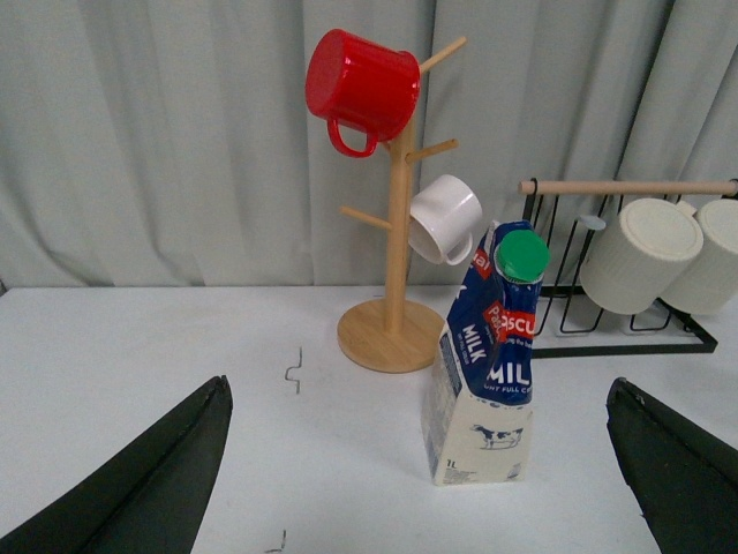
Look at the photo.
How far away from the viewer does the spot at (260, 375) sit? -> approximately 474 millimeters
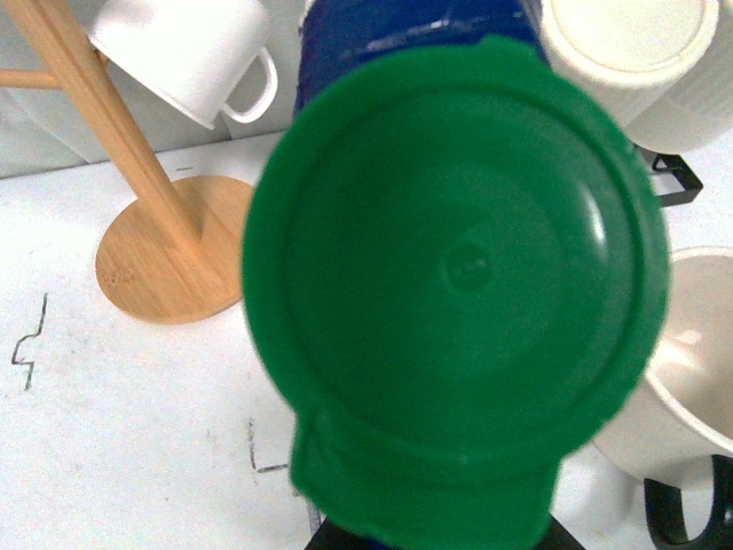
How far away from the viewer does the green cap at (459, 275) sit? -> approximately 62 millimeters
